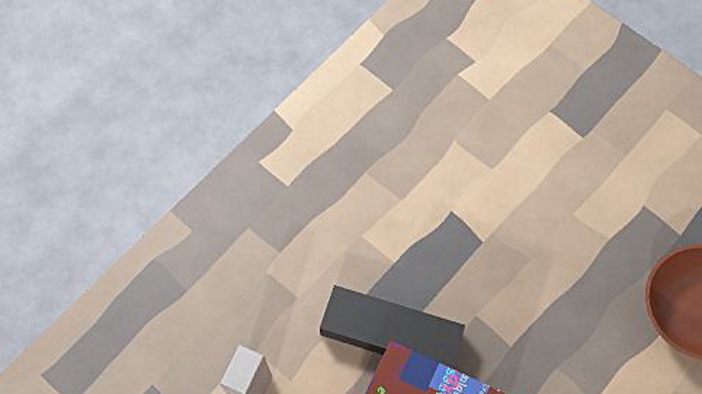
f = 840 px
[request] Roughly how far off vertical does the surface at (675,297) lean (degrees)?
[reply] 88 degrees
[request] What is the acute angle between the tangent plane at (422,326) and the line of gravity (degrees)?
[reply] 90 degrees
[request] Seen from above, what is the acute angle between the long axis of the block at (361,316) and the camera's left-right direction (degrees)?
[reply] 17 degrees
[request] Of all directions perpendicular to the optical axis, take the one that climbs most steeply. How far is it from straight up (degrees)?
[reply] 66 degrees
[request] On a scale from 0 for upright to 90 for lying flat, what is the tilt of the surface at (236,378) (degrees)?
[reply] 90 degrees
